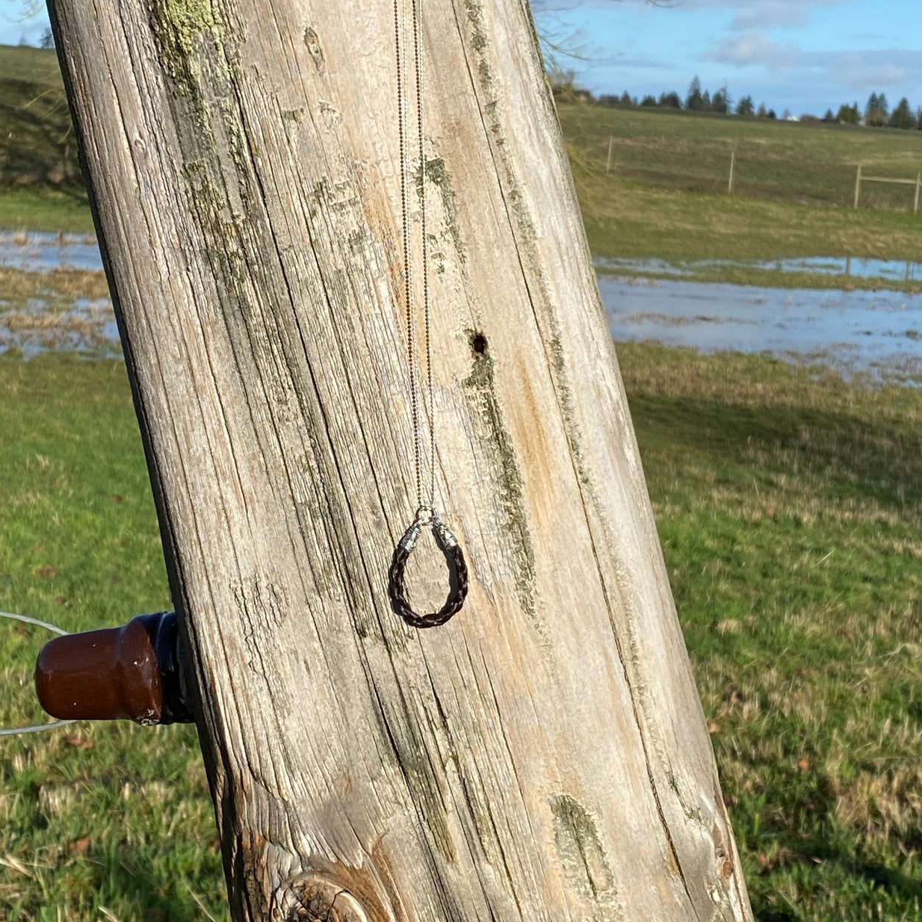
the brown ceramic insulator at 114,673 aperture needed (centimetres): 4
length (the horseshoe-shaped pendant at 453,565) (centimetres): 4
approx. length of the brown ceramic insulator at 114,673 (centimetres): 6
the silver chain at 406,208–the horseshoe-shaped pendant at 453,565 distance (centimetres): 13
